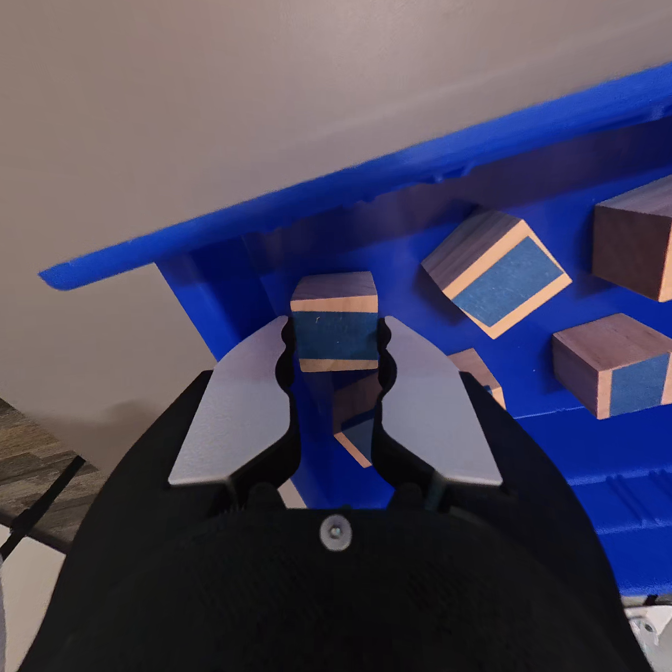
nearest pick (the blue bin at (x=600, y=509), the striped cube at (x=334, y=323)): The striped cube.
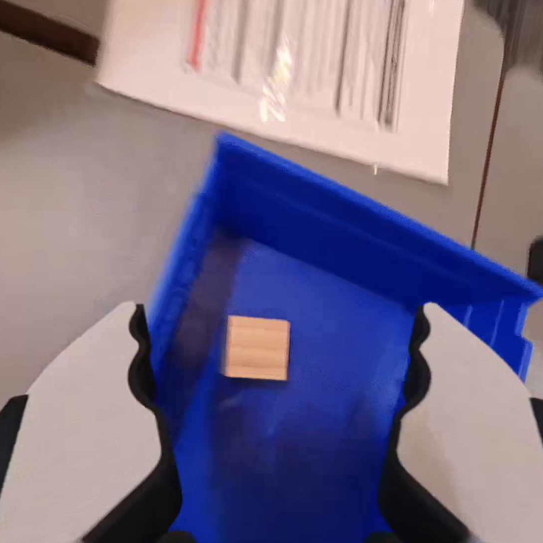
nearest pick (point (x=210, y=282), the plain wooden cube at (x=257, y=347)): The plain wooden cube at (x=257, y=347).
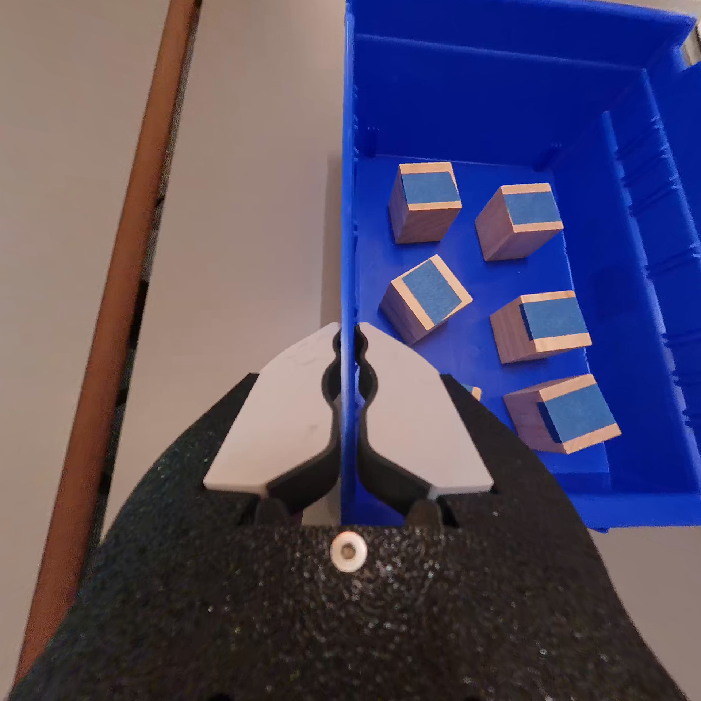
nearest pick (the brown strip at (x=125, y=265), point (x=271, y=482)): Point (x=271, y=482).
